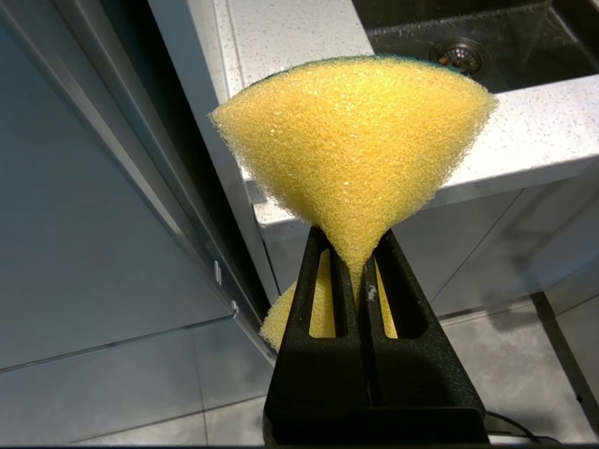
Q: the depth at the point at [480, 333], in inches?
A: Depth: 37.8 in.
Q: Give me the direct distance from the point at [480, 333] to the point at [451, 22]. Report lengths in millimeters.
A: Estimated: 711 mm.
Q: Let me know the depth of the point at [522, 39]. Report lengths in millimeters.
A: Close to 803 mm.
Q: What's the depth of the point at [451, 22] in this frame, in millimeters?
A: 837 mm from the camera.
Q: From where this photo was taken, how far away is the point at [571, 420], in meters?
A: About 0.866 m.
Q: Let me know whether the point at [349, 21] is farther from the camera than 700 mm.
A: No.
